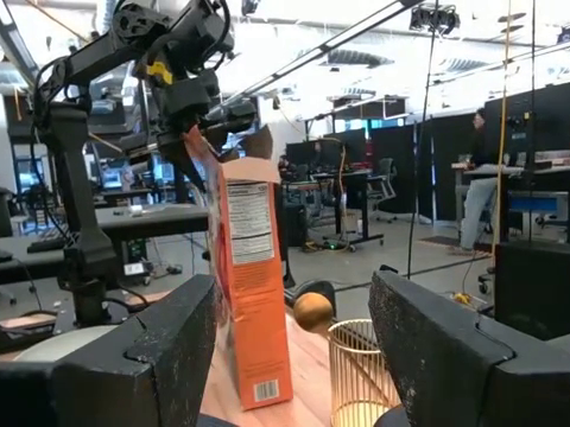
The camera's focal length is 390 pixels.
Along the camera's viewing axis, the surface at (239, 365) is 17 inches out.
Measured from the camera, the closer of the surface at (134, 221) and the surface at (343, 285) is the surface at (134, 221).
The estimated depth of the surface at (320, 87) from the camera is 220 inches.
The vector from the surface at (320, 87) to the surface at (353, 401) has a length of 219 inches.
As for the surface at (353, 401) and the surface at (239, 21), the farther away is the surface at (239, 21).
